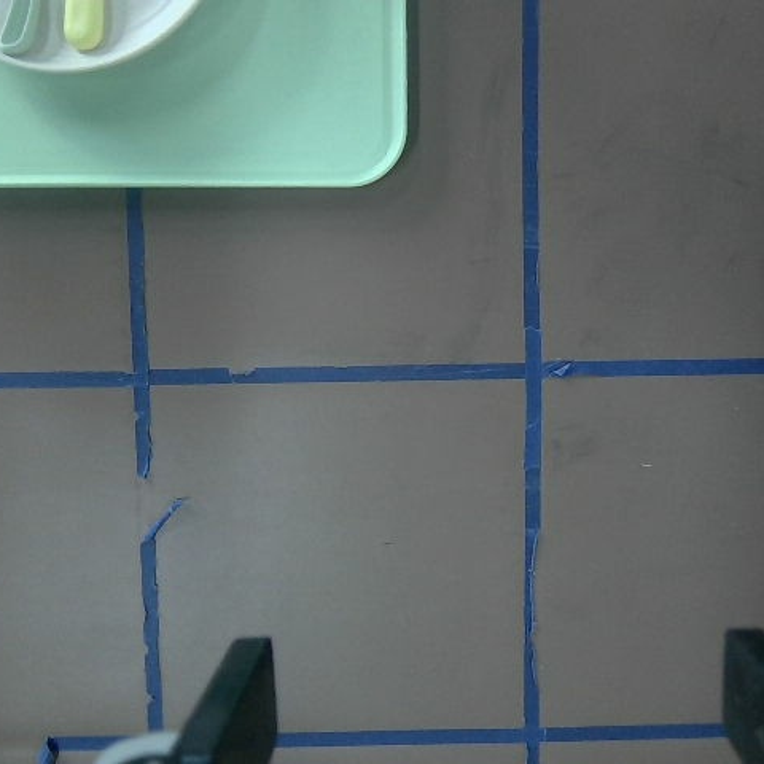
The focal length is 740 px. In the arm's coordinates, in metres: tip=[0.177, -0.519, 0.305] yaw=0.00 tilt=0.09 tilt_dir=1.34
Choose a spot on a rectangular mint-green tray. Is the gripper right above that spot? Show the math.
Rectangular mint-green tray: pixel (268, 91)
Spot straight below the gripper: (453, 469)
Gap right in the image ≈ -0.106 m
Gap up in the image ≈ 0.232 m
Image right, in the arm's axes = (cos(yaw), sin(yaw)) = (cos(0.00), sin(0.00)) = (1.000, 0.000)
Image up, in the arm's axes = (-sin(yaw), cos(yaw)) = (0.000, 1.000)
Move = gap right * image right + gap up * image up = -0.106 * (1.000, 0.000) + 0.232 * (0.000, 1.000) = (-0.106, 0.232) m
Goal = tip + move = (0.177, -0.519) + (-0.106, 0.232) = (0.071, -0.287) m
Length of the move = sqrt((-0.106)^2 + 0.232^2) = 0.255 m
Lined up (within 0.02 m)? 0.255 >= 0.02, so no
